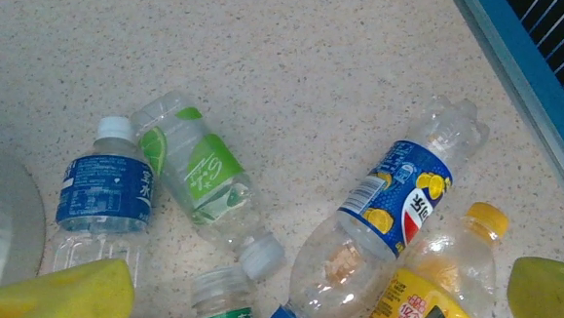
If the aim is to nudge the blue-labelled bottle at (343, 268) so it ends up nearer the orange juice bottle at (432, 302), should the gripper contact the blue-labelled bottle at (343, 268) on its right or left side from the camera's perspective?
left

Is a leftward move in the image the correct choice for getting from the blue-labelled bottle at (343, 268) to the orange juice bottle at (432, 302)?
no

